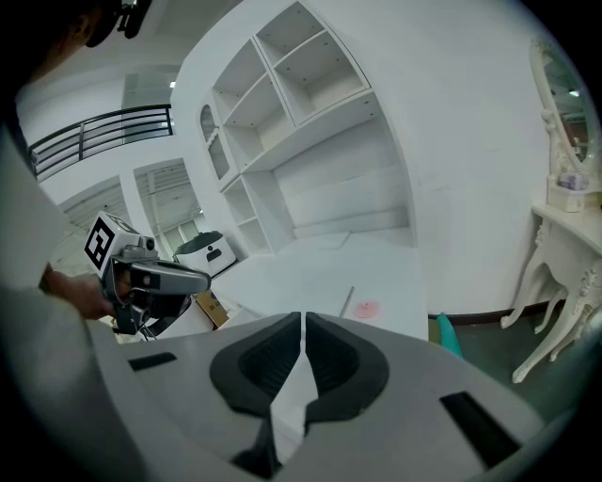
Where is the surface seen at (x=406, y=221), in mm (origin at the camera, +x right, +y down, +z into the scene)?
(482, -93, 565)

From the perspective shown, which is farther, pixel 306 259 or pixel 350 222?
pixel 350 222

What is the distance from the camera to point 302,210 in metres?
0.89

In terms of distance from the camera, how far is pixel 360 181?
0.63 meters

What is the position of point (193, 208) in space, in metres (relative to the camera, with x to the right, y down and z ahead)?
(-3.780, -1.157, 4.140)

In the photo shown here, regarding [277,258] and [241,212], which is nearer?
[277,258]

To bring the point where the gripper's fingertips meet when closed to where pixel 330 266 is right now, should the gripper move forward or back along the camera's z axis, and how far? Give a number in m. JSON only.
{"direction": "forward", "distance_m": 0.398}

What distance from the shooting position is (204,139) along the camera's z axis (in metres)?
0.72

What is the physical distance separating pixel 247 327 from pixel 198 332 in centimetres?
147.3

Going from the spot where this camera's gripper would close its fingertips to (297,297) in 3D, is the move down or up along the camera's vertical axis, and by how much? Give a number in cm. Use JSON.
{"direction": "down", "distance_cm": 11.4}

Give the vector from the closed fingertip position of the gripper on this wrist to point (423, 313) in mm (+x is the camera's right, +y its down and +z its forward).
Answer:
(242, 86, 100)

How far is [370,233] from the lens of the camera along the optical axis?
64.4 cm

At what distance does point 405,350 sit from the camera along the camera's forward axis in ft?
0.14

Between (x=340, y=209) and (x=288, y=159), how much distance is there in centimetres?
42.7

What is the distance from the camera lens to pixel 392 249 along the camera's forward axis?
1.490 feet

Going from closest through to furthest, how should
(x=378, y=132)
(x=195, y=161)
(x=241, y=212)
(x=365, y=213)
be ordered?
(x=378, y=132) < (x=365, y=213) < (x=241, y=212) < (x=195, y=161)

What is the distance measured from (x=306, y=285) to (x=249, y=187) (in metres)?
0.61

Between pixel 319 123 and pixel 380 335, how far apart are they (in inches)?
23.96

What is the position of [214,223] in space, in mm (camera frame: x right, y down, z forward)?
(-1180, -247, 1730)

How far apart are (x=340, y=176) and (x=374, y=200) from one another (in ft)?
0.69

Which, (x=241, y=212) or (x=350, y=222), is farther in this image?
(x=241, y=212)

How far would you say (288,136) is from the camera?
1.529 ft

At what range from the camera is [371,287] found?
337mm

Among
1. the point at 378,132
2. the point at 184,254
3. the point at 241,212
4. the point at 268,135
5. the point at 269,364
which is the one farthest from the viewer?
the point at 184,254

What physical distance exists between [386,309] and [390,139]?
25.53 inches

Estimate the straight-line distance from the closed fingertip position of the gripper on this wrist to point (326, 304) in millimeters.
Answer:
267

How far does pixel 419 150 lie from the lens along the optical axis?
0.42m
